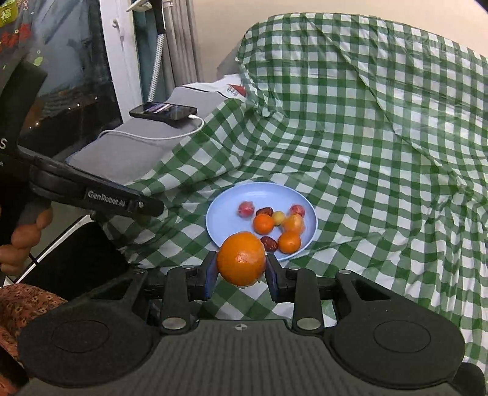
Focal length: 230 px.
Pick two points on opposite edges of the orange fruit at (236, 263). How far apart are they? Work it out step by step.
Real size ≈ 3.3 cm
Endpoints: (223, 277), (260, 240)
Size in pixels = √((260 - 223)² + (277 - 240)²) = 52 px
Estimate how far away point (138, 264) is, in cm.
35.4
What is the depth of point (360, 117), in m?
0.585
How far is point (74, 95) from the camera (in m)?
1.080
